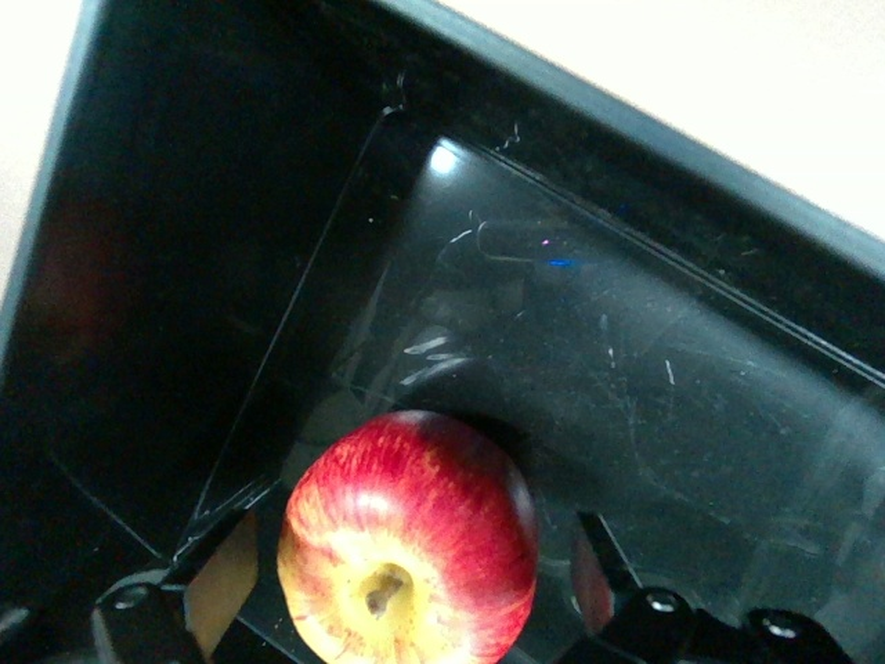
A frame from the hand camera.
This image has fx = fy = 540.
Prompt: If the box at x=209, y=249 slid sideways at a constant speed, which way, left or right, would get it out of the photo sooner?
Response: Left.

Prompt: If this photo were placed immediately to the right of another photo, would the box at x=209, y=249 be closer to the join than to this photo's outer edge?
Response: Yes.

